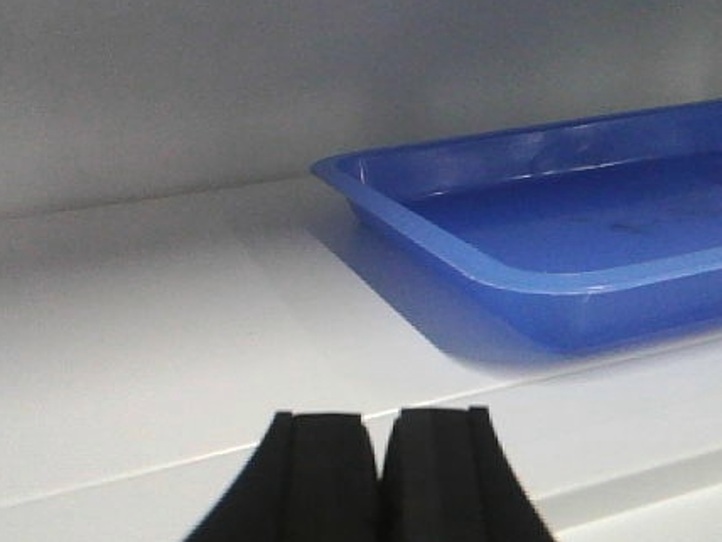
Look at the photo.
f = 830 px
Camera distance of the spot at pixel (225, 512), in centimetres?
8.9 cm.

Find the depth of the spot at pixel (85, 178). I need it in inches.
21.7 in.

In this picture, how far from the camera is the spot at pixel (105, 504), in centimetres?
22.3 cm.

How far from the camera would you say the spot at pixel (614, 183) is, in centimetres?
47.8 cm.

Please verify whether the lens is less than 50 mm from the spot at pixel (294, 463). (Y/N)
N.

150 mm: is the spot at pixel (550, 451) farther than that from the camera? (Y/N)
Y.

